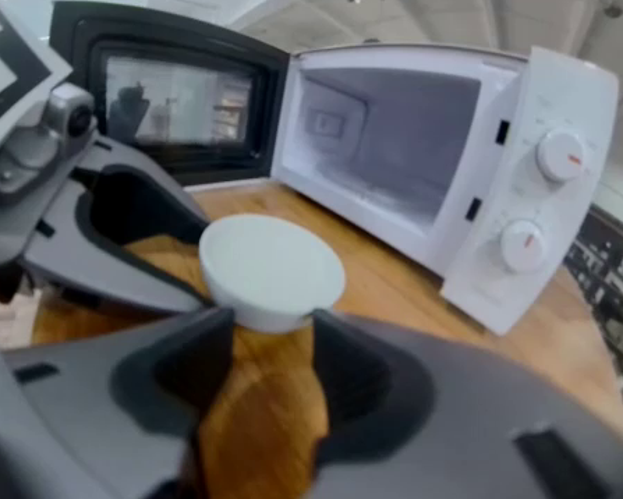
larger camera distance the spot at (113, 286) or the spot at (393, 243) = the spot at (393, 243)
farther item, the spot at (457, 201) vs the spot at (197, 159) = the spot at (197, 159)
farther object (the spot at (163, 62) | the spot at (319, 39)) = the spot at (319, 39)
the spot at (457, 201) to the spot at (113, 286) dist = 0.279 meters
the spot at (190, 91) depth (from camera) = 0.198 meters
